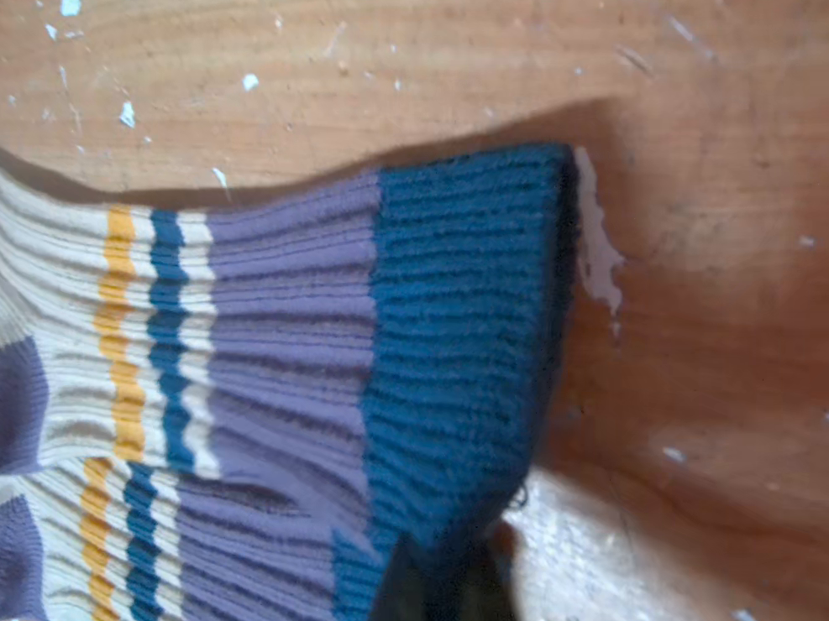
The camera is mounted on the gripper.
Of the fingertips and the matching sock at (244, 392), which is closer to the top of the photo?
the matching sock at (244, 392)
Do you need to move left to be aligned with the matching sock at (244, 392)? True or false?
true
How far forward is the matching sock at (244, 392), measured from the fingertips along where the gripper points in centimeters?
4.7 centimeters
